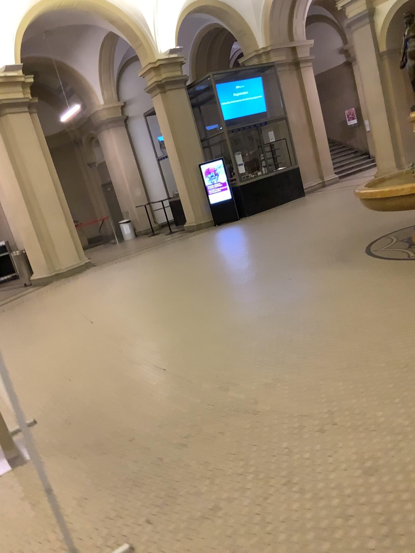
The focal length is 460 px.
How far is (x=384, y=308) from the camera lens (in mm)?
3791

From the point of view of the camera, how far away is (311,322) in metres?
3.95

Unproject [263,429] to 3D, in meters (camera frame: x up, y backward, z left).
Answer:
(-0.89, -2.55, -0.32)

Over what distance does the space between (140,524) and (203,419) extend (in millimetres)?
843

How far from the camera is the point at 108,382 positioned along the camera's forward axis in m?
3.82

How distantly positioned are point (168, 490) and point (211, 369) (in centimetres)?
133

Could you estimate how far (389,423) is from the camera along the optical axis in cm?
232

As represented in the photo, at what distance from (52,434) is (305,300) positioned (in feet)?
8.51

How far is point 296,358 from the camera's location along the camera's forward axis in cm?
334

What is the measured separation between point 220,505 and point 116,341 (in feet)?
9.62

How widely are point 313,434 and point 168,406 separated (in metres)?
1.10

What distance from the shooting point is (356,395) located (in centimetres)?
265

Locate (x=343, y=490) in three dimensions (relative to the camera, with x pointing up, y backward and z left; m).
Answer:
(-0.93, -1.95, -0.58)

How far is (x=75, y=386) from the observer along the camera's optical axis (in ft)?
12.8

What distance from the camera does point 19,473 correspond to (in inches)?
109

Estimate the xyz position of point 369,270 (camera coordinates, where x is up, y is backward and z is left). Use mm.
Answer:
(5, -4902, -1742)

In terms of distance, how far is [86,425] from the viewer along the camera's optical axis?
125 inches
